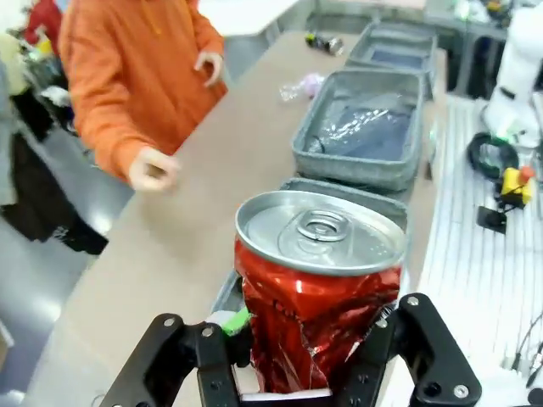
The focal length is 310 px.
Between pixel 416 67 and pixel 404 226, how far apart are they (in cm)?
58.9

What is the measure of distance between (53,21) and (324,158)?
244.5cm

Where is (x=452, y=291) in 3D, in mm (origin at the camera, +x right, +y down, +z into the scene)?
(372, 171, 541)

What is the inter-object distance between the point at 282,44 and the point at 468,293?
0.96m

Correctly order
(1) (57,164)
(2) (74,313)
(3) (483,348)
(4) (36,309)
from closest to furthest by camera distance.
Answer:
(3) (483,348), (2) (74,313), (4) (36,309), (1) (57,164)

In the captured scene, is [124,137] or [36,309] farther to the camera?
[36,309]

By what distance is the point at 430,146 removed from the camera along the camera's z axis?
1.954 feet

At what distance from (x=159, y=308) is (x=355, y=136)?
1.715ft

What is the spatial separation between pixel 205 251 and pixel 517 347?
25.95 inches

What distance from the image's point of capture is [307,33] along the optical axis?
1.02m

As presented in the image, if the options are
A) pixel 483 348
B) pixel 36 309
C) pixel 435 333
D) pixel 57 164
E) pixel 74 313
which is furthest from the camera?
pixel 57 164

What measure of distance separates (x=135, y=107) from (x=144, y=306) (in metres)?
0.49

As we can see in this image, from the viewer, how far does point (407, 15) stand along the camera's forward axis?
1.66m

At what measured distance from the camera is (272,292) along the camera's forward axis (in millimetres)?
104

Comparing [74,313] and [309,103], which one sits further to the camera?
[309,103]

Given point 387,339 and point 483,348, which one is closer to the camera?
point 387,339

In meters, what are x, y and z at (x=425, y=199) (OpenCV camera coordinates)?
(0.287, -0.016, 0.526)

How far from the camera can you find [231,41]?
1.30 meters

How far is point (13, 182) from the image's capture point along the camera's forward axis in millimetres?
838

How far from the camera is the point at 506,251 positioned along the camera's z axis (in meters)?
0.55

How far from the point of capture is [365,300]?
10.0cm

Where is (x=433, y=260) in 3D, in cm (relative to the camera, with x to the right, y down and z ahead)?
(34.8, 11.3, 59.2)

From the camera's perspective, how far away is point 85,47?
1.754 feet
